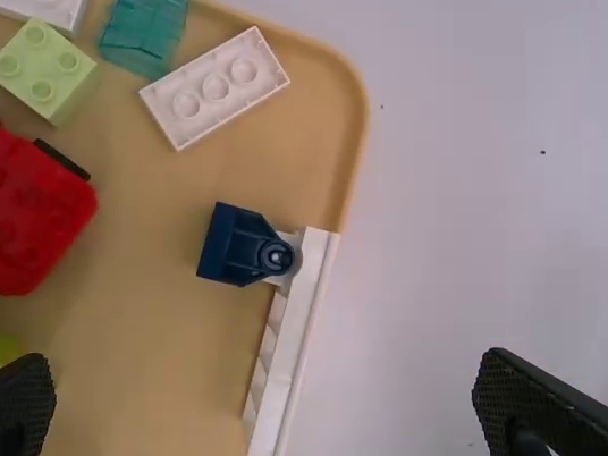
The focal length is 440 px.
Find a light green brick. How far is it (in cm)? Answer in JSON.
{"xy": [41, 68], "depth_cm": 18.0}
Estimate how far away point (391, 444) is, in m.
0.232
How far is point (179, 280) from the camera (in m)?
0.210
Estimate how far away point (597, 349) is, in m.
0.261
